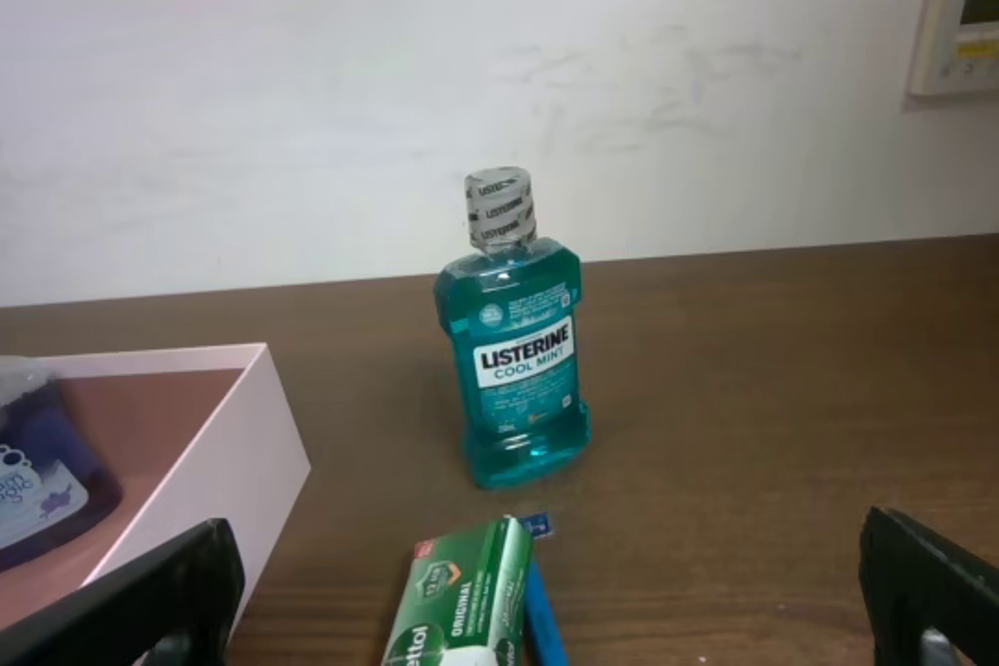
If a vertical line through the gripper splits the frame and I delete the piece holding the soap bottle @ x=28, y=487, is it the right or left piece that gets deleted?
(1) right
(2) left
2
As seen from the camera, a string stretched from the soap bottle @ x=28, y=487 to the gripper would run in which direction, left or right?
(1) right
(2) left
1
